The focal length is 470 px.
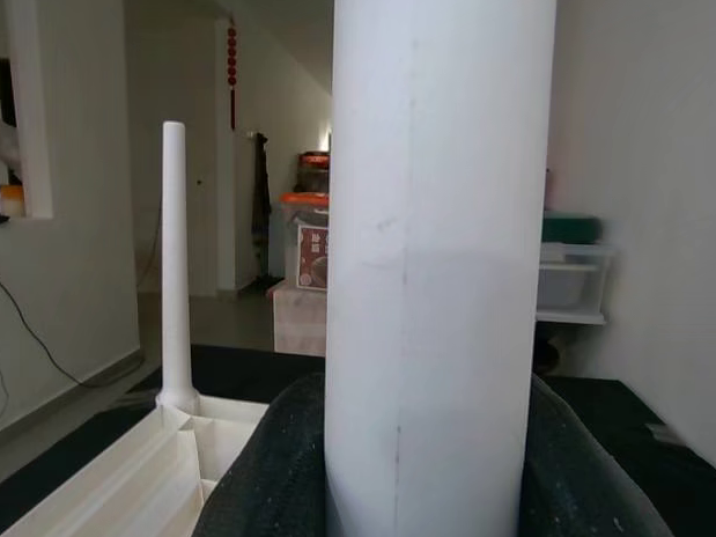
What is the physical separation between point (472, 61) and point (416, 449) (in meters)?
0.05

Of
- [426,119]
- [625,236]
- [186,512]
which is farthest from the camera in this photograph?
[625,236]

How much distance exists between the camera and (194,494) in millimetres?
476

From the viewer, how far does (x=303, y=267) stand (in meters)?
1.35

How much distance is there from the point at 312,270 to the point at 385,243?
1.29m

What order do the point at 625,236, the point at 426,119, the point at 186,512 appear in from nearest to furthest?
the point at 426,119 < the point at 186,512 < the point at 625,236

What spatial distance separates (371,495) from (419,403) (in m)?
0.01

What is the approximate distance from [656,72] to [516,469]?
3.274 ft

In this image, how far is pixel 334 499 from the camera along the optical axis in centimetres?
6.7

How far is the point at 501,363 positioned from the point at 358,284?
0.86 inches

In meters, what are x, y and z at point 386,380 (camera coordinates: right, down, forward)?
(0.004, 0.015, 0.061)

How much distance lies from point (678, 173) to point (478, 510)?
88.5 centimetres

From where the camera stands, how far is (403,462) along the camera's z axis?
6.2cm

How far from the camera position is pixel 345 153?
6.5 cm

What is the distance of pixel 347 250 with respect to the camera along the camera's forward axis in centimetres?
6.4

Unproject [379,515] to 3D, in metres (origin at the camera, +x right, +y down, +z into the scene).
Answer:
(0.003, 0.034, 0.063)

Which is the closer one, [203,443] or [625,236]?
[203,443]

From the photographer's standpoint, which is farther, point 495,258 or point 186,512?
point 186,512

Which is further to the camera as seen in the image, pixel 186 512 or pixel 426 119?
pixel 186 512

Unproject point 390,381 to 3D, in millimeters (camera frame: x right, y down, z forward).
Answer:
(4, 15, 61)

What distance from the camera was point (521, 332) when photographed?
2.49 inches

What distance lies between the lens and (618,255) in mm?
897

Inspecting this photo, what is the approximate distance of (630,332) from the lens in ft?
2.73
